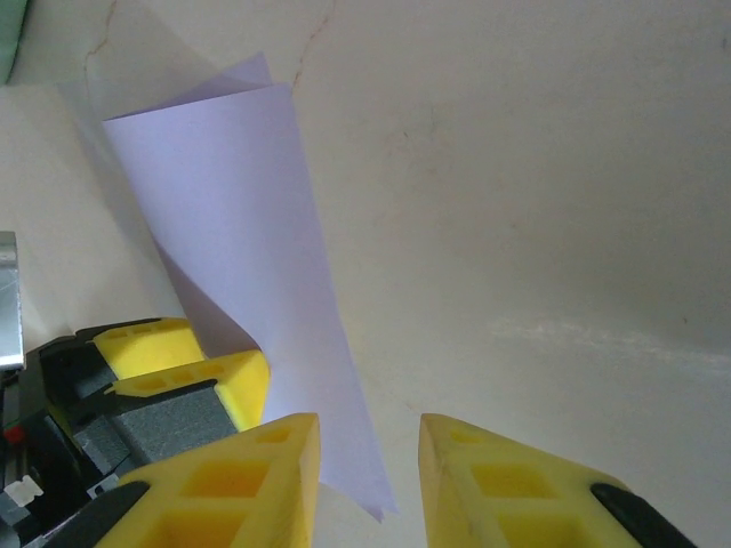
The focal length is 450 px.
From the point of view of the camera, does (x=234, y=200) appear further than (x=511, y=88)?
Yes

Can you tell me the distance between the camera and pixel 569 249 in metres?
0.099

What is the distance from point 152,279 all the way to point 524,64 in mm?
261

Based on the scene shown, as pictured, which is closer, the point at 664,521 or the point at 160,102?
the point at 664,521

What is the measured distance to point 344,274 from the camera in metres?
0.156

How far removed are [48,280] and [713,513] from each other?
2.059 ft

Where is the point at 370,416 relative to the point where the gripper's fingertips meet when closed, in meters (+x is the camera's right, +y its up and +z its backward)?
(0.002, -0.024, -0.088)

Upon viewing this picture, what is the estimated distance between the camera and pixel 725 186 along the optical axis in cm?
7.6

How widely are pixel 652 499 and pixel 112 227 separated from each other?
315mm

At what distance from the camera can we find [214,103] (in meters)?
0.164

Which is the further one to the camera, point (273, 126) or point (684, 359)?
point (273, 126)

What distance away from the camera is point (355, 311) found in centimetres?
16.0

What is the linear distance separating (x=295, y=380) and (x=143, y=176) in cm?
13.0

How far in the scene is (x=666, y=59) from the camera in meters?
0.075

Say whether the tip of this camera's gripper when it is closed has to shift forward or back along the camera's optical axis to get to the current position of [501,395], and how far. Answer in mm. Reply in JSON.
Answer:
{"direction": "forward", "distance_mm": 37}

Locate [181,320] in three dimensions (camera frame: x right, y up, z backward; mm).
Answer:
(-98, -25, -241)

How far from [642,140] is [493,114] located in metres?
0.030

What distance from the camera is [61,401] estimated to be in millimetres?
177

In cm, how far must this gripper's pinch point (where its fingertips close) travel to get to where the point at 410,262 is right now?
5.5

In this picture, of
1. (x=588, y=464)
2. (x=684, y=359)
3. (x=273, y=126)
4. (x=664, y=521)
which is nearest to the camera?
(x=664, y=521)

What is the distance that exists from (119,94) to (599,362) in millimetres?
228

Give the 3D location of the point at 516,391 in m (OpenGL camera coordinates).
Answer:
(0.043, -0.033, -0.126)

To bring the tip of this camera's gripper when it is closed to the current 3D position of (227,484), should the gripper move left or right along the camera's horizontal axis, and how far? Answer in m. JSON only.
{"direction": "left", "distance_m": 0.024}

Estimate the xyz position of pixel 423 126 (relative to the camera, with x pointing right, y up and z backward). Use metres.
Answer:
(0.015, 0.037, -0.111)

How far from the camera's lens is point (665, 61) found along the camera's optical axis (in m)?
0.075

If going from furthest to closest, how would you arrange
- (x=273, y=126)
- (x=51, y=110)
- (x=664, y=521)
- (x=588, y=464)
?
(x=51, y=110) → (x=273, y=126) → (x=588, y=464) → (x=664, y=521)

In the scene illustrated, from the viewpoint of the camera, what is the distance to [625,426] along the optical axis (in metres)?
0.108
